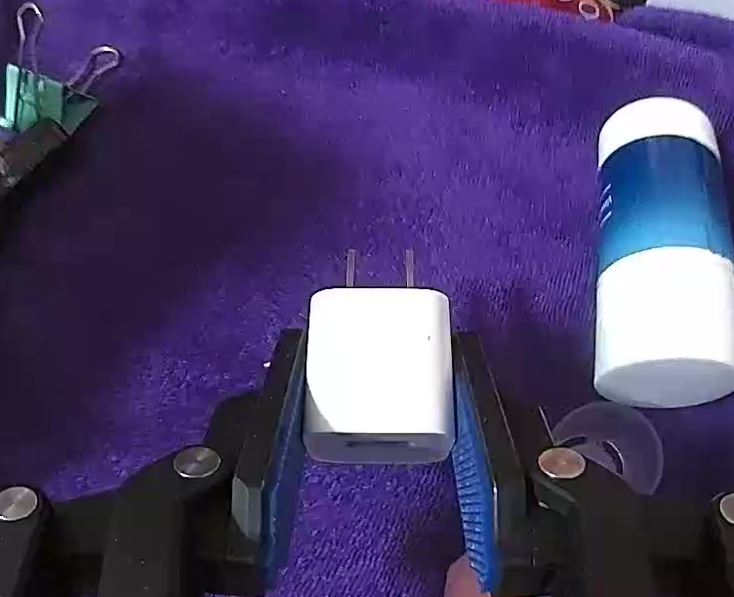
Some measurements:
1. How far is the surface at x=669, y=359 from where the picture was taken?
4.4 inches.
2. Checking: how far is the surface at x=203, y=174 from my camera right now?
7.4 inches.
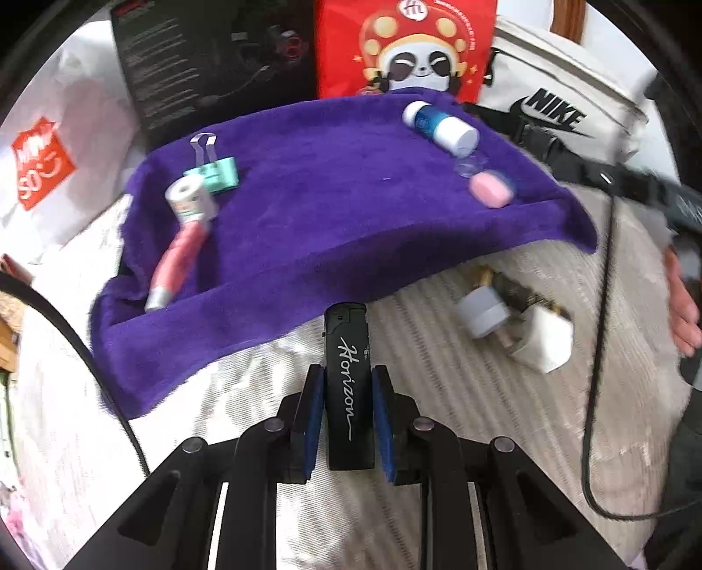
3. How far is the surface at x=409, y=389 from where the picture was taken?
4.9 inches.
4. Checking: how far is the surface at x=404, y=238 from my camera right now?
4.7 inches.
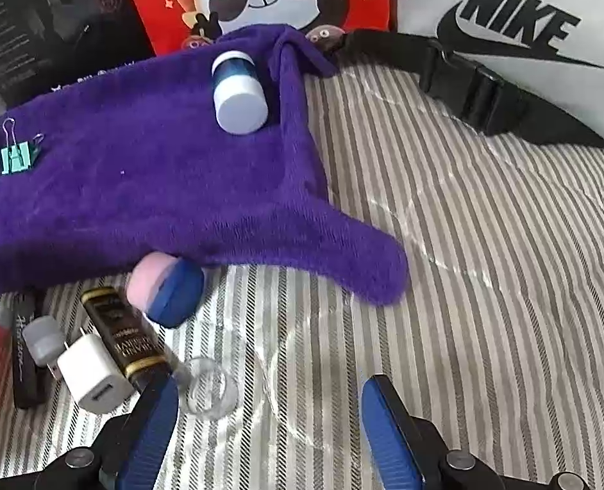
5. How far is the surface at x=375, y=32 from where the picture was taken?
12.2 inches.
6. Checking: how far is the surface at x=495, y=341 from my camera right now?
6.7 inches.
